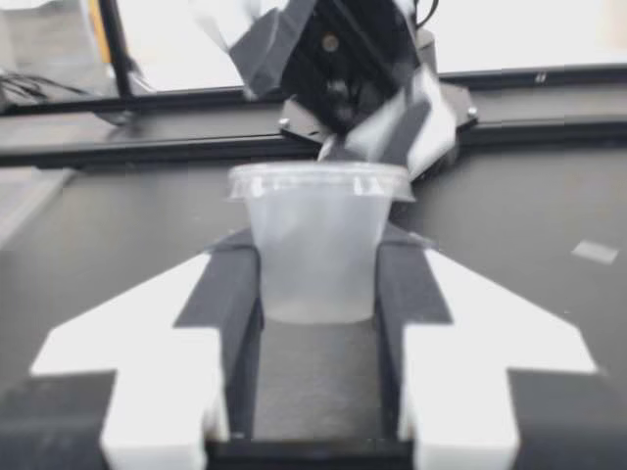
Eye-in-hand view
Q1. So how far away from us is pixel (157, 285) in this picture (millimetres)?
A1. 85 millimetres.

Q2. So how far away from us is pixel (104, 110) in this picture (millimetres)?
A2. 804 millimetres.

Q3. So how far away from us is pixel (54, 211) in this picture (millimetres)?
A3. 556 millimetres.

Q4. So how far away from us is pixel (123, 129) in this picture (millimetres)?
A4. 738 millimetres.

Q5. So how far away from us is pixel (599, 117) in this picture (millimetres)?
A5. 601 millimetres.

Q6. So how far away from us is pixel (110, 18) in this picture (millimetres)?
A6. 749 millimetres.

